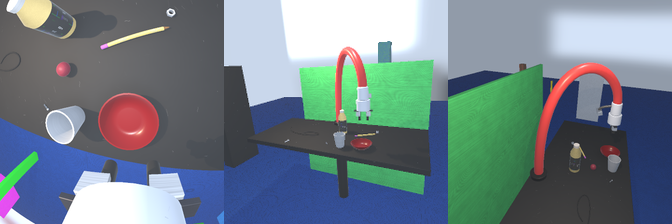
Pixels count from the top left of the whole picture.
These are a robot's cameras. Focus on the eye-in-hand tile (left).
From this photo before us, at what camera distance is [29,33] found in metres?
0.275

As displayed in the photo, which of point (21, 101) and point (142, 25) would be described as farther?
point (21, 101)

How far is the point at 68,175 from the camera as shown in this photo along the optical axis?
4.392ft

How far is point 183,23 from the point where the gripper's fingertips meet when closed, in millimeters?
277

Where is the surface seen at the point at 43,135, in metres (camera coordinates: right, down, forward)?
(-0.203, 0.066, 0.347)

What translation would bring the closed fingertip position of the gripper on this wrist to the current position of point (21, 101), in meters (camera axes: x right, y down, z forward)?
(-0.296, -0.084, 0.215)

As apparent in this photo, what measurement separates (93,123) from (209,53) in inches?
11.89

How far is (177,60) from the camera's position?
0.222m

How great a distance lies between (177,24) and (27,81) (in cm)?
39.3

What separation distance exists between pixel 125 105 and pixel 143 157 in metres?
0.135

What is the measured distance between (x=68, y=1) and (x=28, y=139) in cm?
152.0

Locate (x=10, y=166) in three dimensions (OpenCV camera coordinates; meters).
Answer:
(-1.807, 0.901, 1.682)

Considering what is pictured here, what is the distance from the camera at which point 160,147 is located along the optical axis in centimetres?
28.1

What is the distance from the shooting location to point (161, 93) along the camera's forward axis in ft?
0.814

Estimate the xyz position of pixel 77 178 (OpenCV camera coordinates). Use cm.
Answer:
(-42.1, 73.2, 132.0)

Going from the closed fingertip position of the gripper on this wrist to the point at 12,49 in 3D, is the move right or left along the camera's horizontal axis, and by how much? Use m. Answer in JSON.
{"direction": "left", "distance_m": 0.340}

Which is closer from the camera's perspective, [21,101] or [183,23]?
[183,23]

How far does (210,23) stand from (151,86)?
0.671ft

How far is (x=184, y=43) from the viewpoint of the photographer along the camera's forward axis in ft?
0.683

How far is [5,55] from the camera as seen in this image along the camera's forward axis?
306 millimetres

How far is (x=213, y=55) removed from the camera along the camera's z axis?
198mm

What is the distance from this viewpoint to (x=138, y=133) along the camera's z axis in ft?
0.902

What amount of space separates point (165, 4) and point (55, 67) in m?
0.283
